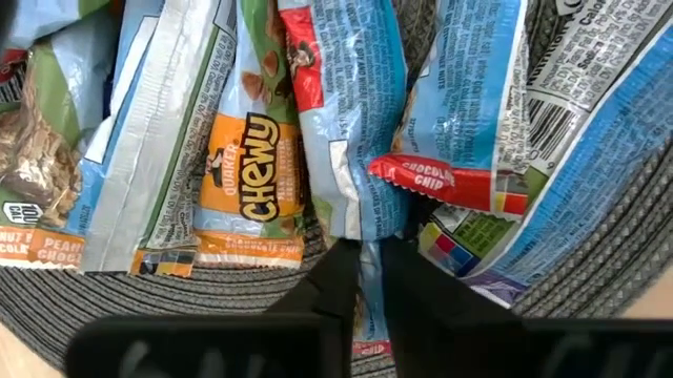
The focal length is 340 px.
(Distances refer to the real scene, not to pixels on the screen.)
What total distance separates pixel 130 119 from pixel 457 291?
0.099 metres

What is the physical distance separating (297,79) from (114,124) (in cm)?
5.5

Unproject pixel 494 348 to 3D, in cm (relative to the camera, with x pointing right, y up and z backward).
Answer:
(2.0, -2.0, -4.4)

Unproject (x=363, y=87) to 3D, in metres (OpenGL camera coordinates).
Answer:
(0.007, 0.028, -0.092)

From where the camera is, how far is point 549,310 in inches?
4.63

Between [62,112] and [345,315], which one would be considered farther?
[62,112]

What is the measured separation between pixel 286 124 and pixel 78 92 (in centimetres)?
7.1

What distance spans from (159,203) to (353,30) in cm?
7.7

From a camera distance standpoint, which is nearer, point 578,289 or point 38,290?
point 578,289

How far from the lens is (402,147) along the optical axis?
0.321 ft

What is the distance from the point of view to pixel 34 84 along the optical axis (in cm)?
10.9

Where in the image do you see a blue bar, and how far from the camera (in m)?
(347, 125), 0.092 m

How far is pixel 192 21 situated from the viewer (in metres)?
0.097

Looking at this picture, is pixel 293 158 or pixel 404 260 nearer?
pixel 404 260

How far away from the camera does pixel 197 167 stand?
106 mm

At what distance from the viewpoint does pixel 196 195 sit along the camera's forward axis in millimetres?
109

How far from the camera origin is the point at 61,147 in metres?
0.109

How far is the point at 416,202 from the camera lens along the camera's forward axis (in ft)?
0.350
